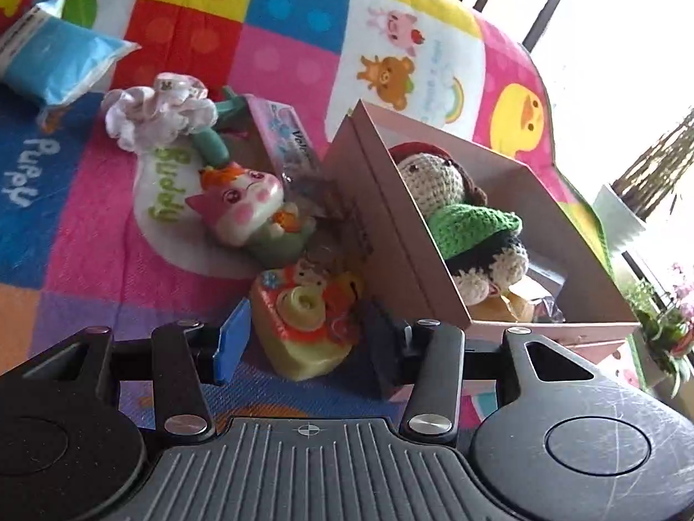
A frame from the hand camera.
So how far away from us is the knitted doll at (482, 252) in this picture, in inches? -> Approximately 8.0 in.
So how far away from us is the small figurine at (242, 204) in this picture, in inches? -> Approximately 8.3 in.
